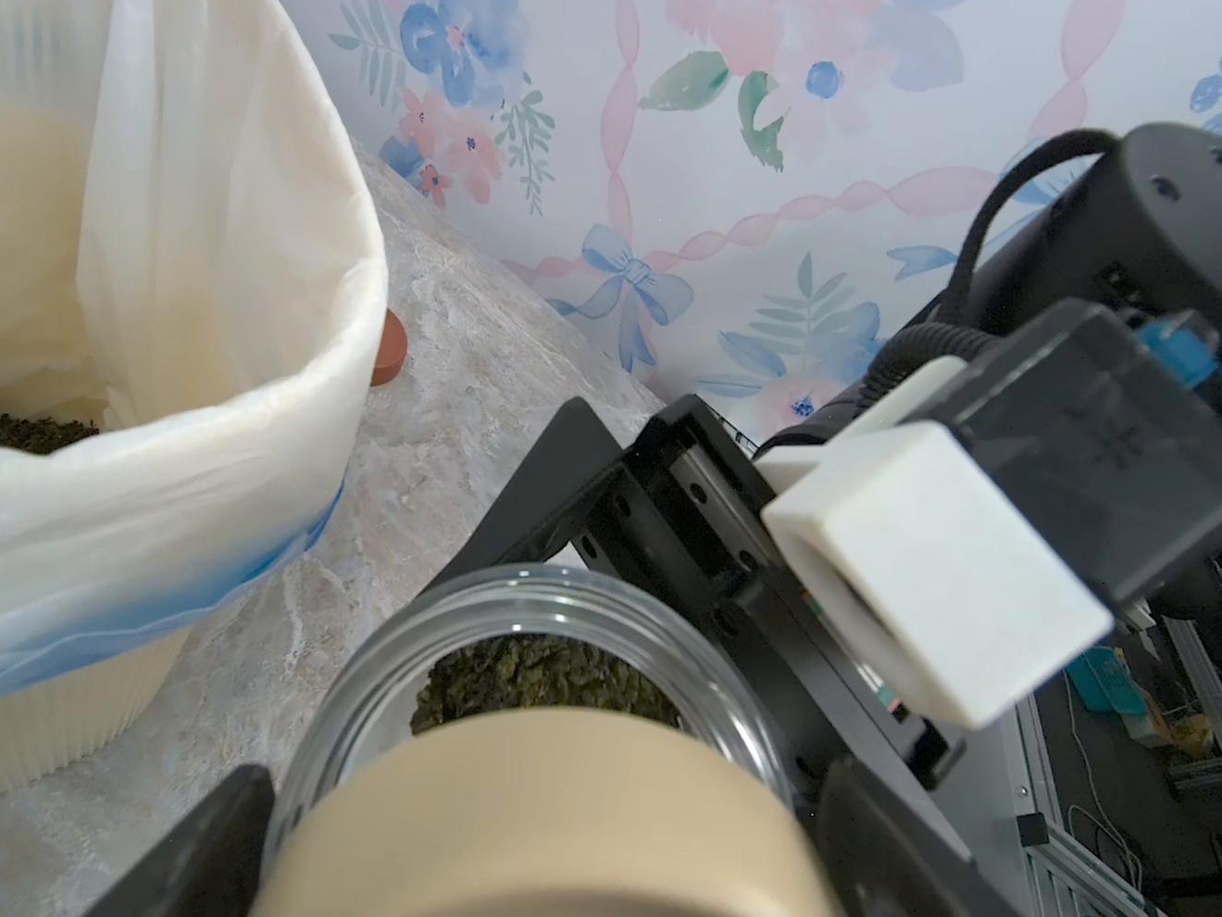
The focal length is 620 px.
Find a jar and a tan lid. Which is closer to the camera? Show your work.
Jar: pixel (558, 601), depth ≈ 10.3 cm
Tan lid: pixel (620, 845), depth ≈ 6.3 cm
Comparison: 6.3 < 10.3
Closer: tan lid
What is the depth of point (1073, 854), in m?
0.65
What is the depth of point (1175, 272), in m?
0.12
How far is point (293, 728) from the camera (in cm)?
36.2
